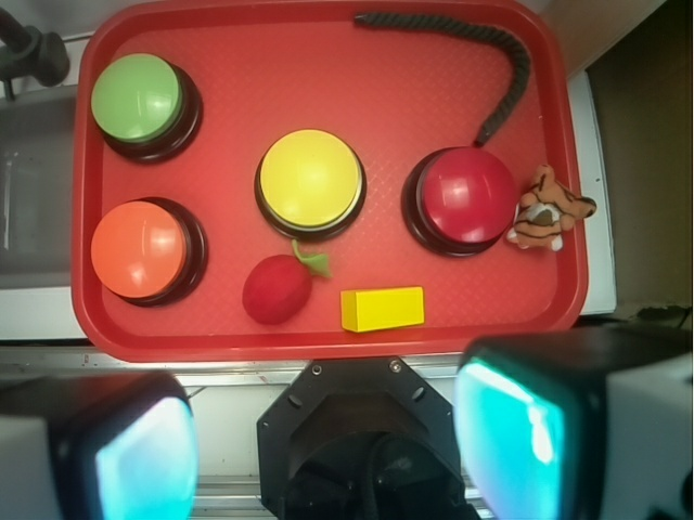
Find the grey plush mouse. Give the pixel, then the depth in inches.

grey plush mouse not found

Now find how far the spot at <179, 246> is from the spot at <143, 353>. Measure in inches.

4 inches

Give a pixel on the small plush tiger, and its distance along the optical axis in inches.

<548, 211>, 10 inches

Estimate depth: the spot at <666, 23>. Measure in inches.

9 inches

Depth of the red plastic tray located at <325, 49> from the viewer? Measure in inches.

12 inches

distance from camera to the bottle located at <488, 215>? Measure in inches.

no bottle visible

